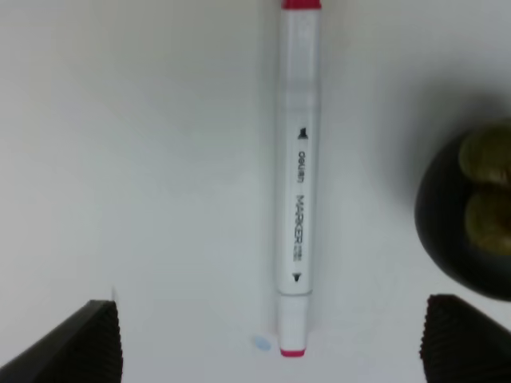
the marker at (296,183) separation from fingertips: 6.4 cm
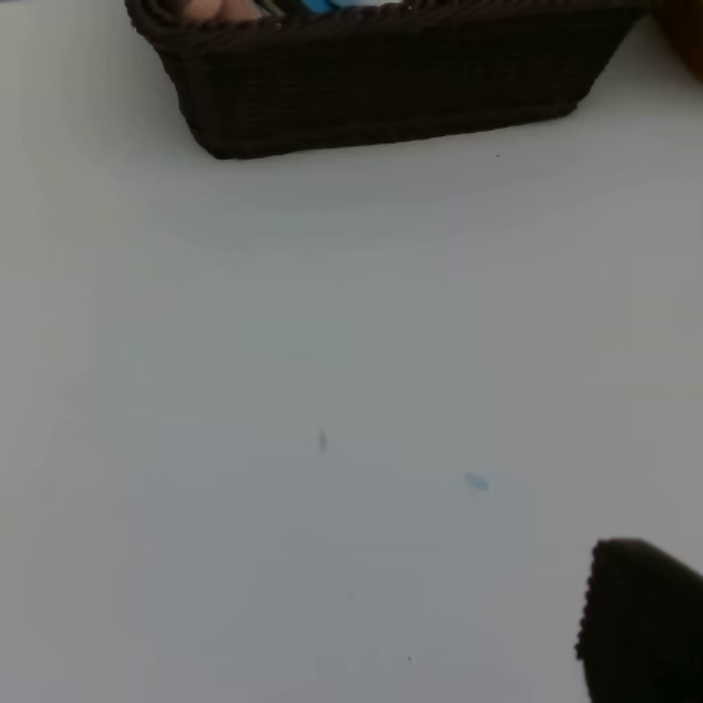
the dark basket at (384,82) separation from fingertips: 35.3 cm
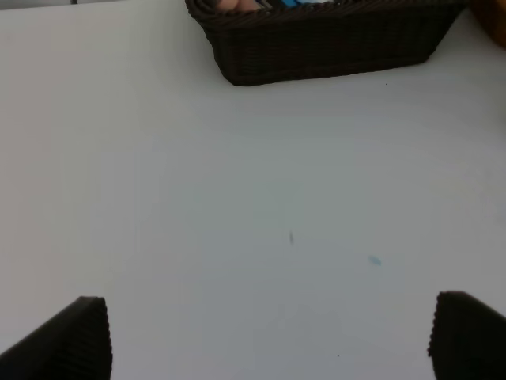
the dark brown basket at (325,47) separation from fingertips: 35.5 cm
